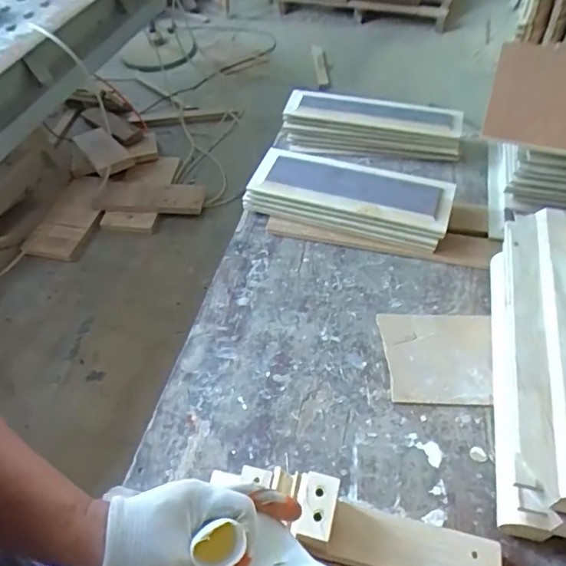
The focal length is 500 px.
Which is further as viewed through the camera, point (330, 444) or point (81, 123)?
point (81, 123)

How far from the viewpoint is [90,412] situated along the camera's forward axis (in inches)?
59.29

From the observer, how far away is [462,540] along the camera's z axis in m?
0.566

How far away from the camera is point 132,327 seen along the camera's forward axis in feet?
5.492

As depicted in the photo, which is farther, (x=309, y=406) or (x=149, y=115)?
(x=149, y=115)

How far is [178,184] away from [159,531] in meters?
1.776

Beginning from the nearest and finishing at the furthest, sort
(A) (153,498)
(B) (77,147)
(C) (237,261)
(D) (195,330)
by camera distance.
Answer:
(A) (153,498)
(D) (195,330)
(C) (237,261)
(B) (77,147)

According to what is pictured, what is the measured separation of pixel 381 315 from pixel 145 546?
542 millimetres

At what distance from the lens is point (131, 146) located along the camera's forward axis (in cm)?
212.3

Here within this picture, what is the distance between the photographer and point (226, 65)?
2.416 metres

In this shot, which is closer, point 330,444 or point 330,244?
point 330,444

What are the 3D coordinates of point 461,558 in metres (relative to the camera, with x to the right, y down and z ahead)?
(0.197, 0.305, 0.556)

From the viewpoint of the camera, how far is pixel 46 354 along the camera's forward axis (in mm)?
1568

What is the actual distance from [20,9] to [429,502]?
1639 millimetres

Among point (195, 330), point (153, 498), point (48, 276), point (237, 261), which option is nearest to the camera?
point (153, 498)

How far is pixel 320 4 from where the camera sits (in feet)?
8.424

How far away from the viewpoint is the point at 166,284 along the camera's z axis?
6.194ft

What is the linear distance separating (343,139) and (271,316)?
0.423m

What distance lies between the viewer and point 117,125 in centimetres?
232.0

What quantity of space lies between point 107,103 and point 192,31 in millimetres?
625

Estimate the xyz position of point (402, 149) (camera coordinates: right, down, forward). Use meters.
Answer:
(0.239, -0.268, 1.010)

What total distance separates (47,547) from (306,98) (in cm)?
90.7

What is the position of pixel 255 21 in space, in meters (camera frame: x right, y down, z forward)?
(-0.139, -1.333, 2.563)
